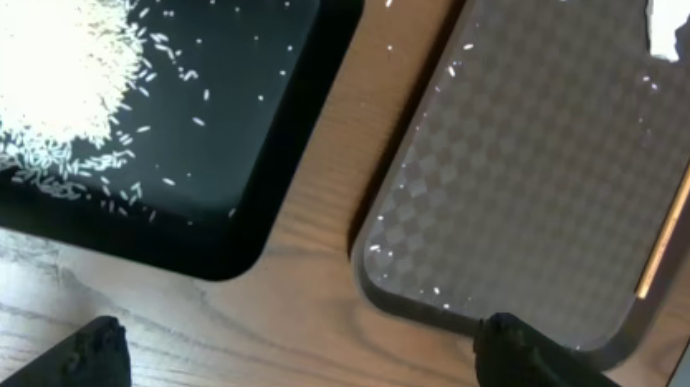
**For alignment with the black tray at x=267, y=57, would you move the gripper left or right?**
Left.

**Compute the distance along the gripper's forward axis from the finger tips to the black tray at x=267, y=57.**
9.1 inches.

